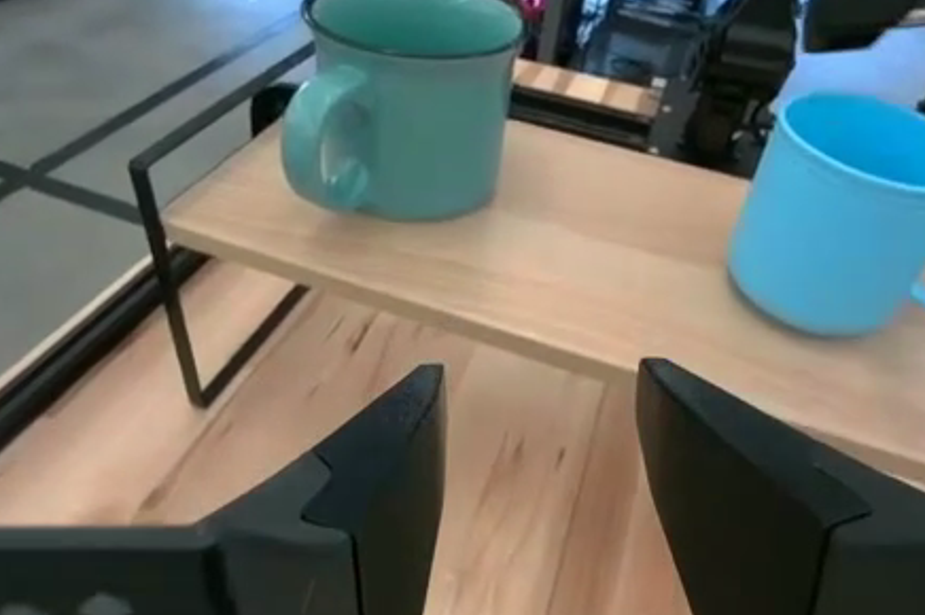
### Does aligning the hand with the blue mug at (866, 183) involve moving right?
Yes

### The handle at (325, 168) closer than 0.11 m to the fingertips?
No

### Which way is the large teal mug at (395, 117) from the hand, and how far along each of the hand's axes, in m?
0.049 left / 0.014 up / 0.233 forward

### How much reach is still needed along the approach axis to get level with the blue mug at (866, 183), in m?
0.173

